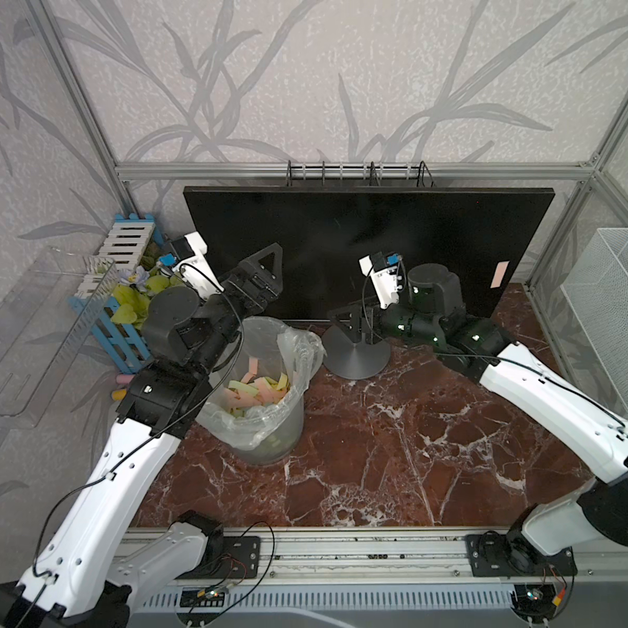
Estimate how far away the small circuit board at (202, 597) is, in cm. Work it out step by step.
Physical size ≈ 8.3 cm
Opposite edges: (179, 597), (224, 597)
Size in pixels = 224 − 179 = 45 px
Focal length ≈ 390 px
Distance = focal length × physical size / size in pixels = 390 × 8.3 / 45 = 71.9 cm
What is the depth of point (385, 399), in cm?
97.6
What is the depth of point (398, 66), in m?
0.811
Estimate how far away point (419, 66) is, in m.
0.811
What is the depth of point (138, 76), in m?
0.813
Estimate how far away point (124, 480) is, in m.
0.406
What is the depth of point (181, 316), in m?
0.424
